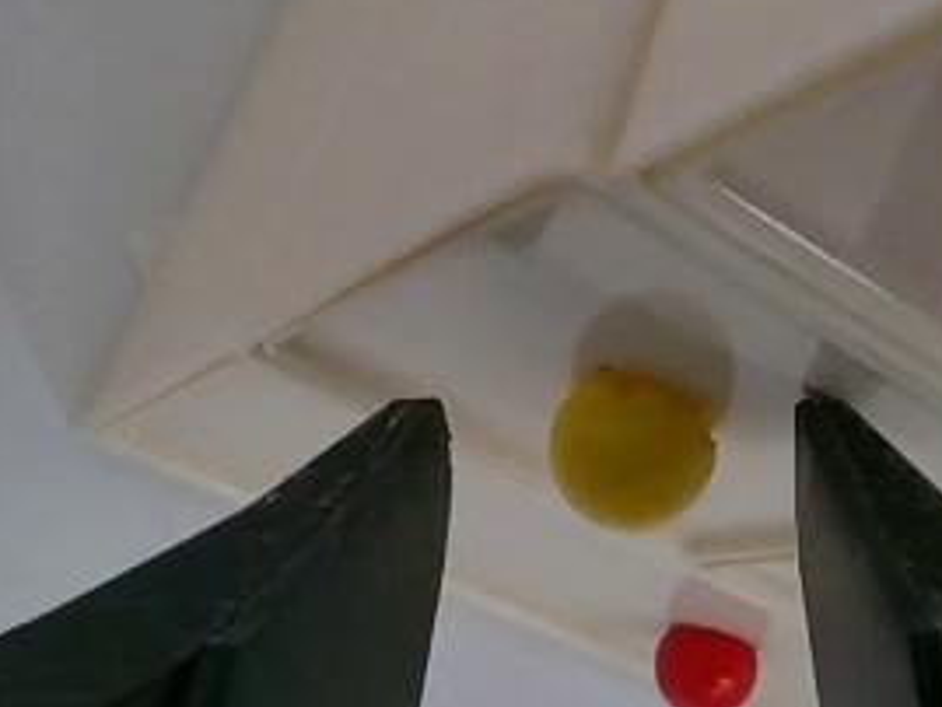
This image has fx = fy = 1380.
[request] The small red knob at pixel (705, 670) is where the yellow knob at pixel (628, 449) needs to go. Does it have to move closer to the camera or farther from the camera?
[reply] Farther
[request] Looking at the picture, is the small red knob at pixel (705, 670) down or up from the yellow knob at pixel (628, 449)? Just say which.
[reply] Down
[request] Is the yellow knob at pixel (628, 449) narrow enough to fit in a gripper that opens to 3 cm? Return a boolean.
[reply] True
